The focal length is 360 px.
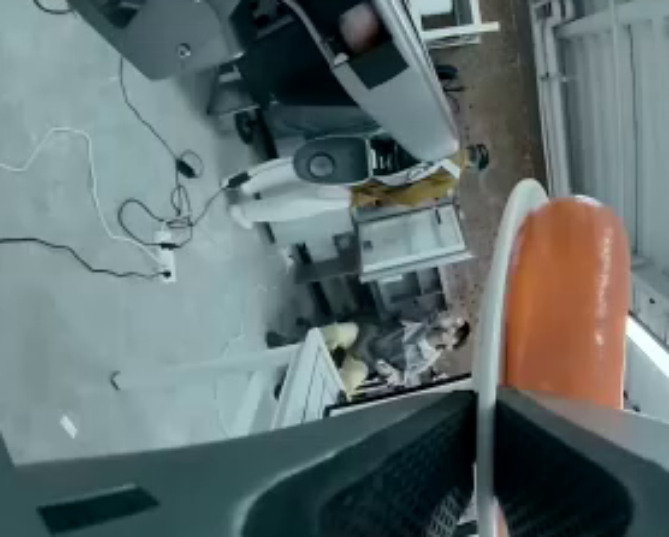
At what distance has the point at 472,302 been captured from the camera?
3.674 metres

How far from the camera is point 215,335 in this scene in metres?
2.064

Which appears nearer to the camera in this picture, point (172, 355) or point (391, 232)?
point (172, 355)

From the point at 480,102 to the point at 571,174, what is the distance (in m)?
1.297

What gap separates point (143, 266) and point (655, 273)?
10.296 feet

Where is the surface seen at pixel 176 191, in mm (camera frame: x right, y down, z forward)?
(-834, -375, 1958)

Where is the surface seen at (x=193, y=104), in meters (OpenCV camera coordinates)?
(-0.912, -0.954, 2.204)

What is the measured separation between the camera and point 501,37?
2.559 m

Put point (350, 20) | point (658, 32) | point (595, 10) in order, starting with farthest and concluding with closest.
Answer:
point (595, 10) > point (658, 32) > point (350, 20)

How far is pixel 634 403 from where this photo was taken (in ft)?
9.257

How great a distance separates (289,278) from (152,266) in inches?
66.24

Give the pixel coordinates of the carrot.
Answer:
(564,290)

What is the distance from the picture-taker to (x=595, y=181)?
8.687 ft

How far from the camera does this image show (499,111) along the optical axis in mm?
2837

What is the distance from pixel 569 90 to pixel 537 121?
1.532 ft

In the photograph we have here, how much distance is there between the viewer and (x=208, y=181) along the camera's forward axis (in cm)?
228.0

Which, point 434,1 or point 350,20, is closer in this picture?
point 350,20

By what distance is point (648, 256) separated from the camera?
2.086 meters
